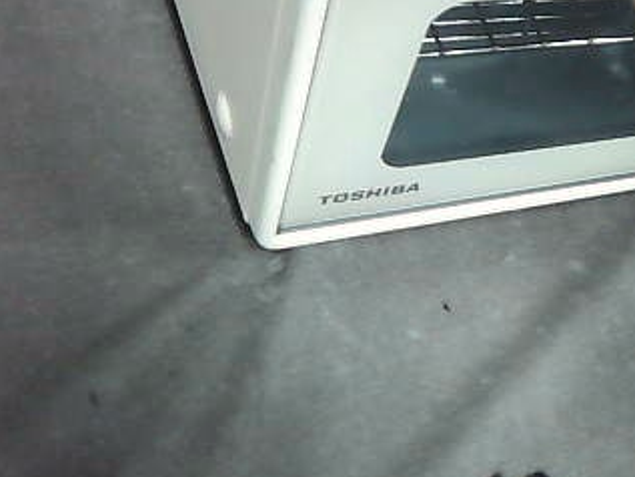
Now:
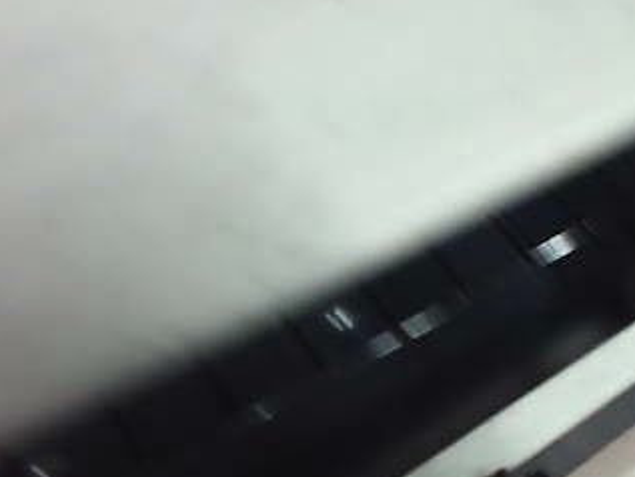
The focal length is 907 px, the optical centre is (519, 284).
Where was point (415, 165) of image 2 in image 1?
out of view
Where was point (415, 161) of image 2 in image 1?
out of view
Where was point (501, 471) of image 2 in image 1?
on the gripper
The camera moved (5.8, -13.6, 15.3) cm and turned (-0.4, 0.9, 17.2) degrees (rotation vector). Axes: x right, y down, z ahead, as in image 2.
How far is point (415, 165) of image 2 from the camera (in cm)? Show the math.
Match in image 1: out of view, so can't triangulate
Depth by eye ≈ 13.1 cm
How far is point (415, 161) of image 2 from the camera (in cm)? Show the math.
Match in image 1: out of view, so can't triangulate
Depth by eye ≈ 13.1 cm
